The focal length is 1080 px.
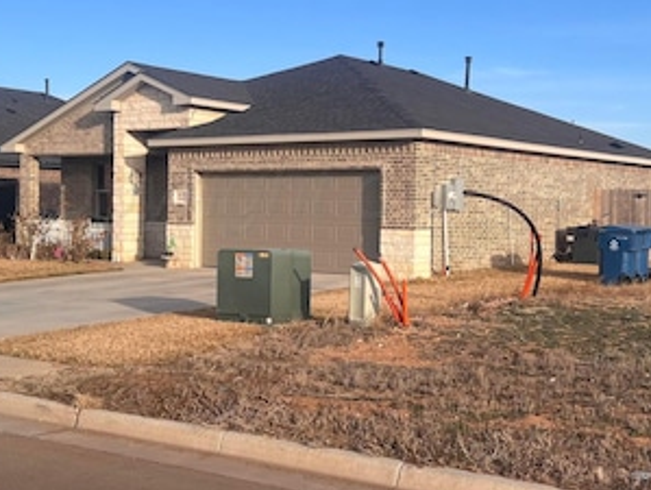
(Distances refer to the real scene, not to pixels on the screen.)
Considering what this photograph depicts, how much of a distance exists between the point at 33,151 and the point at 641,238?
16059 mm

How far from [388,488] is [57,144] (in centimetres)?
2258

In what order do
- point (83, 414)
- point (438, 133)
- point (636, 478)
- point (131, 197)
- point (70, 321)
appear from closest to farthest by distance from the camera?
point (636, 478), point (83, 414), point (70, 321), point (438, 133), point (131, 197)

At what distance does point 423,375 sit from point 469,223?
40.7ft

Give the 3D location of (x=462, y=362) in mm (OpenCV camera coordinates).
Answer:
(1364, 1166, 10835)

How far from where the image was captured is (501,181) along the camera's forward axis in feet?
76.8

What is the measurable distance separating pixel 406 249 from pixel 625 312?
6.07 metres

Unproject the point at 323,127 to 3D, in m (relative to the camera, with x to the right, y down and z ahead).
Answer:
(-0.05, -2.40, 21.98)

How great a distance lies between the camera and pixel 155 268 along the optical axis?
24.0m

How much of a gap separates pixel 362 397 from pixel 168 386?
1769mm

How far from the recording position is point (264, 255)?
1380 centimetres

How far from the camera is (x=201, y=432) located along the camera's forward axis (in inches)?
320

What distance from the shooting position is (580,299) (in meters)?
17.0

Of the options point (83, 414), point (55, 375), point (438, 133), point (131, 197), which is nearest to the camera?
point (83, 414)

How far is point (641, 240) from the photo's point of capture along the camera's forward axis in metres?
20.5

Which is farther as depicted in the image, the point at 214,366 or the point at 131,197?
the point at 131,197

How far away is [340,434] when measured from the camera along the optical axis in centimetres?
792

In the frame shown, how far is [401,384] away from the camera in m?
9.66

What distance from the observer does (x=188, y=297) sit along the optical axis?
17.8 metres

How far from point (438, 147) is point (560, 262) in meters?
5.73

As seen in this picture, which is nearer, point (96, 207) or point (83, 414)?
point (83, 414)

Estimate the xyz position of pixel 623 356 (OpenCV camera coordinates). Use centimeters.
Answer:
(304, 113, 1111)

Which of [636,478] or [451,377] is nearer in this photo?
[636,478]
